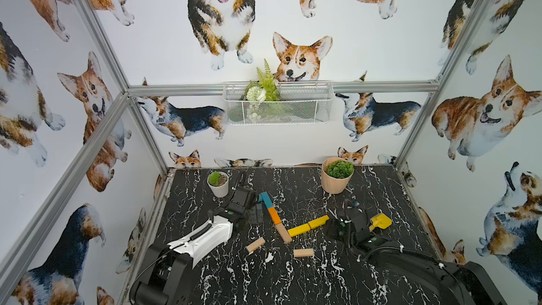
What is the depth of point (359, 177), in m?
1.207
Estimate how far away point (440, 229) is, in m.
1.029
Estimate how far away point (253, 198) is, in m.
0.757
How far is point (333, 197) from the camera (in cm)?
112.4
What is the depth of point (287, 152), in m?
1.219
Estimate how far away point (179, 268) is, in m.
0.458
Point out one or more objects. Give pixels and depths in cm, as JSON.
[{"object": "orange block", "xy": [275, 217], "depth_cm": 104.3}, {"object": "green succulent plant", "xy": [339, 169], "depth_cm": 106.4}, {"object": "small green plant", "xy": [214, 177], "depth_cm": 105.3}]
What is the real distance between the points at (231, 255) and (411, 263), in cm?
61.9
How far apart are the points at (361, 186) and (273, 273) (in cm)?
59.6
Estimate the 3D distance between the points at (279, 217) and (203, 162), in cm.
50.6
